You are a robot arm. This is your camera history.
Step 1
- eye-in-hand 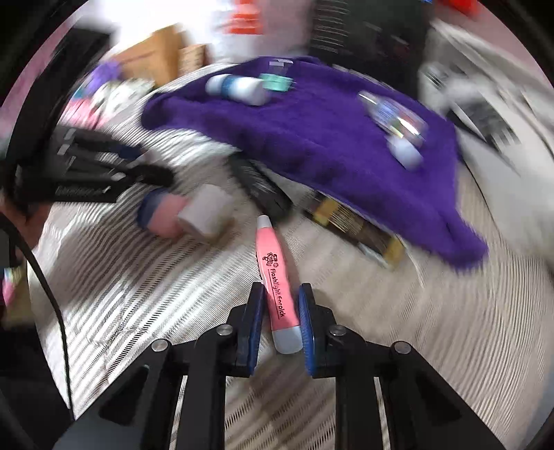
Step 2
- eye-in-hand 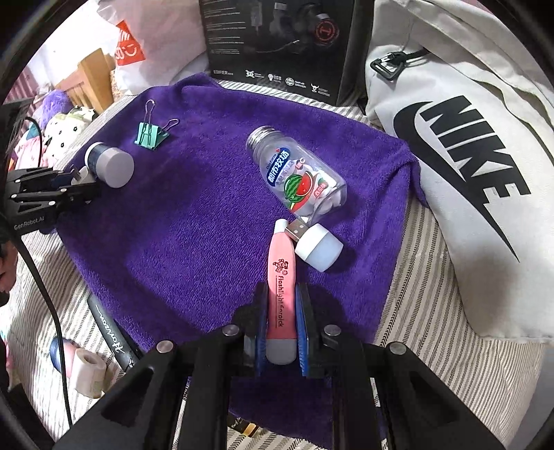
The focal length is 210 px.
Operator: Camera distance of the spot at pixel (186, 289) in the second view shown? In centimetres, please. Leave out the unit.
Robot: 12.6
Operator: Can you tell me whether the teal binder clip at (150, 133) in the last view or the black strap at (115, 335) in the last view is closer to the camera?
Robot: black strap
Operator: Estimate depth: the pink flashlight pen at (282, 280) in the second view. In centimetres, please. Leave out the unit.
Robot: 11.8
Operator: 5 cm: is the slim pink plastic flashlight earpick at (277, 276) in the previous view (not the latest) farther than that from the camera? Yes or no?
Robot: yes
